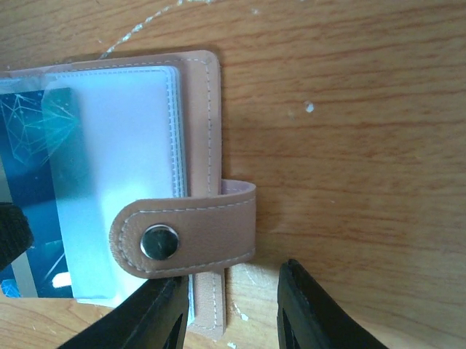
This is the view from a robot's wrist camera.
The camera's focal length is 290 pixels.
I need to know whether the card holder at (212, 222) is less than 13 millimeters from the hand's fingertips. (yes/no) No
